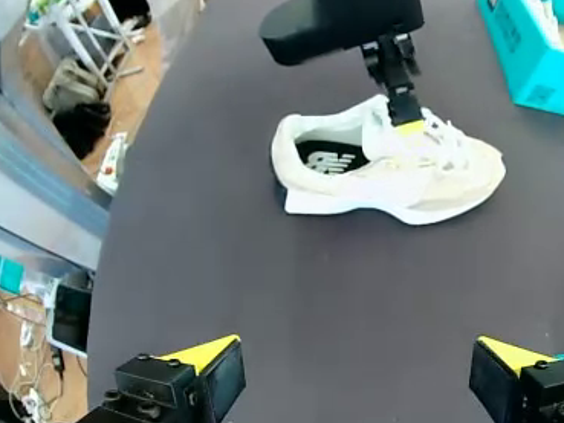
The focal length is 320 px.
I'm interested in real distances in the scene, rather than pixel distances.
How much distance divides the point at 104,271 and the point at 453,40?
72.3 centimetres

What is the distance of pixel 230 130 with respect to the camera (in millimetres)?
481

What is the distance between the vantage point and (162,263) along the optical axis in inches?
16.46

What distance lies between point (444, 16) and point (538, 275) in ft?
1.808

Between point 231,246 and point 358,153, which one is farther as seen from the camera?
point 231,246

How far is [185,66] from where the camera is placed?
0.571 m

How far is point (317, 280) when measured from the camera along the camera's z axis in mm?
370

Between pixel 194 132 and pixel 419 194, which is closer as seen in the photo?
pixel 419 194

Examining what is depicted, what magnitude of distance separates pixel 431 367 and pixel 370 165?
23.8cm

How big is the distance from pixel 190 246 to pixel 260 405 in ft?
0.717

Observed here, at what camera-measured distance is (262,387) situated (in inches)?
13.20

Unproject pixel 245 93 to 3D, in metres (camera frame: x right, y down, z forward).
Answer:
(-0.067, -0.192, 0.506)

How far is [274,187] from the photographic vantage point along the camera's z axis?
16.86 inches

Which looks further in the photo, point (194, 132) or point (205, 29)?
point (205, 29)

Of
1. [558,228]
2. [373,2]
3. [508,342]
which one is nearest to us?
[373,2]

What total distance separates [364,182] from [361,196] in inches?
1.05

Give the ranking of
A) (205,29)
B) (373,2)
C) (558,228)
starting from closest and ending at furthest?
1. (373,2)
2. (558,228)
3. (205,29)

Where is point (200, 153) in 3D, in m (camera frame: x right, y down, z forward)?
(-0.125, -0.087, 0.475)

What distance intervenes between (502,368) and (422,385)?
0.945 feet

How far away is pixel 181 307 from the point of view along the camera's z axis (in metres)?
0.390

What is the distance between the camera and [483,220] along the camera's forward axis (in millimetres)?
356

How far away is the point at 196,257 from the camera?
411 mm

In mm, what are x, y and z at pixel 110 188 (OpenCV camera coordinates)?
(-587, -81, 980)
